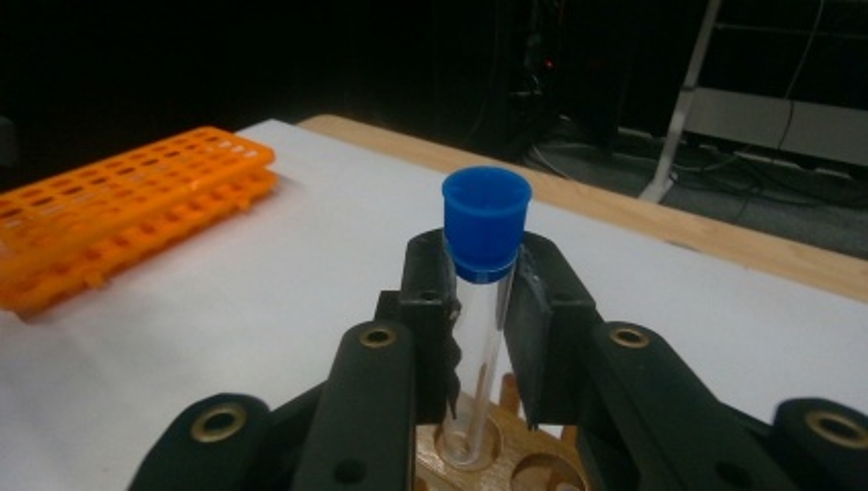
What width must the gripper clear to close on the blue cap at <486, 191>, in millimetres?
12 millimetres.
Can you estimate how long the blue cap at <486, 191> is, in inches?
0.8 inches.
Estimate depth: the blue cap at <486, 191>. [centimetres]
6.9 centimetres.
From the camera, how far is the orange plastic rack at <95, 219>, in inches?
13.5 inches.
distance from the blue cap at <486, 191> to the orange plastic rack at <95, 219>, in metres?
0.384 metres.
